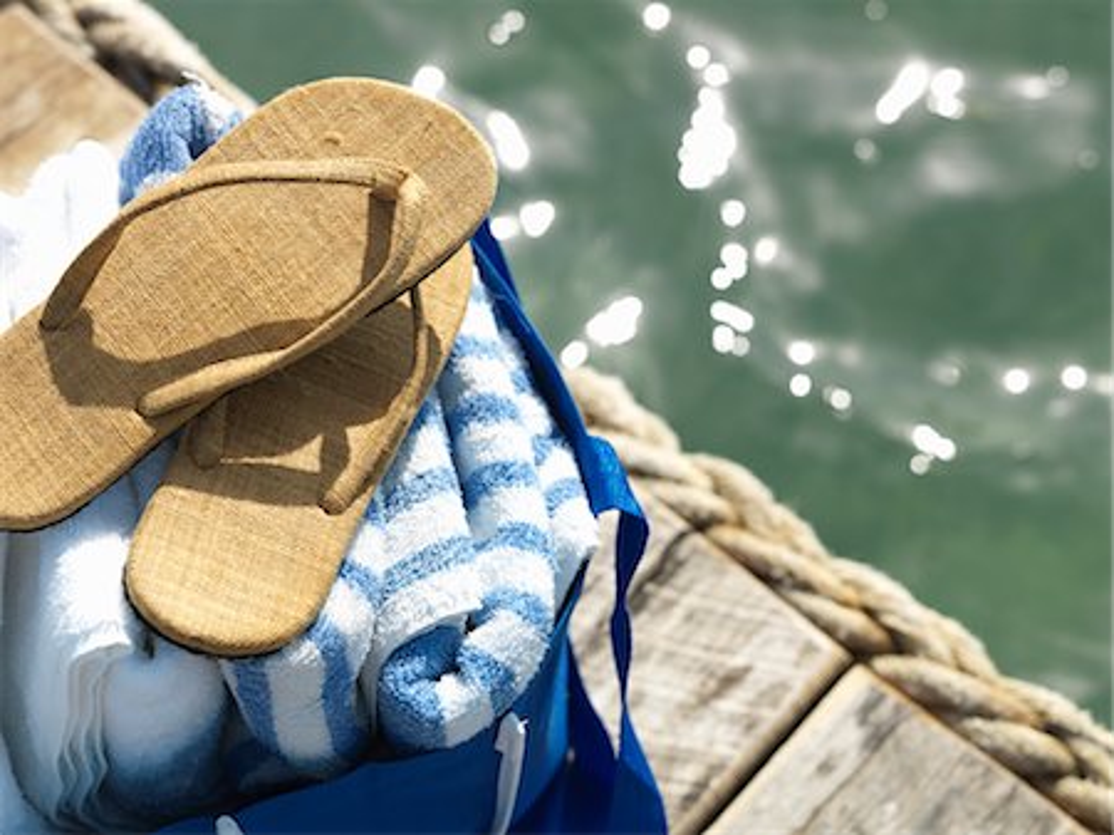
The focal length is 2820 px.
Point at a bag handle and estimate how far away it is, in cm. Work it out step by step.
Position in the image: (607, 486)
Edges: (483, 224), (627, 828)
Span in the image = √((627 - 483)² + (828 - 224)²) = 621 px
Real span ≈ 31.8 cm
Depth = focal length · real span / span in the image = 2820 · 31.8 / 621 = 144.4 cm
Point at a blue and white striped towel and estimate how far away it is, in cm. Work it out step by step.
Position in the image: (414, 546)
Edges: (226, 105), (449, 744)
Span in the image = √((449 - 226)² + (744 - 105)²) = 677 px
Real span ≈ 30.2 cm
Depth = focal length · real span / span in the image = 2820 · 30.2 / 677 = 125.8 cm
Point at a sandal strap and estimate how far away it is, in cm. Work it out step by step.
Position in the image: (258, 172)
Edges: (40, 325), (422, 201)
Span in the image = √((422 - 40)² + (325 - 201)²) = 402 px
Real span ≈ 17.8 cm
Depth = focal length · real span / span in the image = 2820 · 17.8 / 402 = 124.9 cm
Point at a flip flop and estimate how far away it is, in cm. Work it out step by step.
Position in the image: (285, 476)
Edges: (162, 630), (469, 253)
Span in the image = √((469 - 162)² + (630 - 253)²) = 486 px
Real span ≈ 21.5 cm
Depth = focal length · real span / span in the image = 2820 · 21.5 / 486 = 124.8 cm
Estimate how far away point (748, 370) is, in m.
1.980
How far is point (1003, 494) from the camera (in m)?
1.952
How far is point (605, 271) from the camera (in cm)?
199.3
